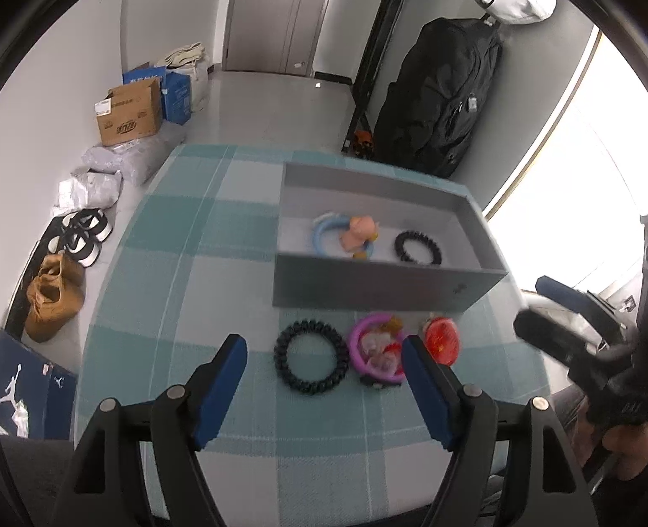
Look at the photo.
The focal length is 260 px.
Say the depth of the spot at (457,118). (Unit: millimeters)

405

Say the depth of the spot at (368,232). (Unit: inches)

8.7

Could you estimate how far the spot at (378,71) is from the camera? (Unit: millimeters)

1106

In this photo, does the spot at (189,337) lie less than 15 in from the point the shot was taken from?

yes

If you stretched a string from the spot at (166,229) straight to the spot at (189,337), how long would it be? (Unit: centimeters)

10.8

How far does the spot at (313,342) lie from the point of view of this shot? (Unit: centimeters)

17.6

